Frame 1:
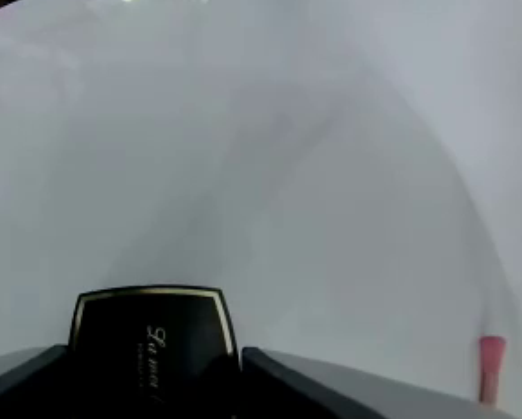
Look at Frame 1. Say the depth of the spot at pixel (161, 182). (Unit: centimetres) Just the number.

15.9

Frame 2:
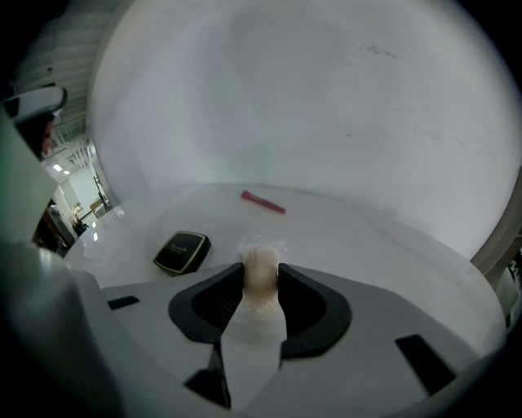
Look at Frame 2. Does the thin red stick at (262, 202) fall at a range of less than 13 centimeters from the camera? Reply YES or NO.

NO

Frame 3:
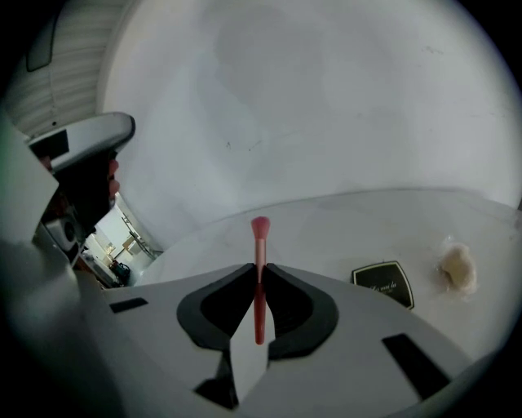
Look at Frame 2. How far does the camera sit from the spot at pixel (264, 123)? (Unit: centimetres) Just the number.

24.0

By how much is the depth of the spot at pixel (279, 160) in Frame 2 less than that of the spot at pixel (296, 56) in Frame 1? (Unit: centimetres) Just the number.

4.7

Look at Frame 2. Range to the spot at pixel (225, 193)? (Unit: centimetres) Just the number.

31.4

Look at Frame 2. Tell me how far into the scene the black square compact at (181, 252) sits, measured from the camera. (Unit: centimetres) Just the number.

14.3

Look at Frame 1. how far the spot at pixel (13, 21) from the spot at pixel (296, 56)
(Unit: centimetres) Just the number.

39.0

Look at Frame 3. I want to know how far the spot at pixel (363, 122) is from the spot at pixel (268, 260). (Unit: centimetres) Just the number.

33.8

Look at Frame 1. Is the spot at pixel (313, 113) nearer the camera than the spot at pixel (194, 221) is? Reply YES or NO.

NO

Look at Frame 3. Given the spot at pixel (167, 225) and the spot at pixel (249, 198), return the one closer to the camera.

spot at pixel (249, 198)

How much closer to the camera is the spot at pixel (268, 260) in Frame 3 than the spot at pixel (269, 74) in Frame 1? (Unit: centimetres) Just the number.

5.5

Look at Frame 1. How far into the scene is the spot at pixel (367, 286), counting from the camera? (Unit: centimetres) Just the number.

16.8

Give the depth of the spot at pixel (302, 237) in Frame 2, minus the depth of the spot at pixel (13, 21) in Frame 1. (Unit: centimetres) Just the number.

-5.0

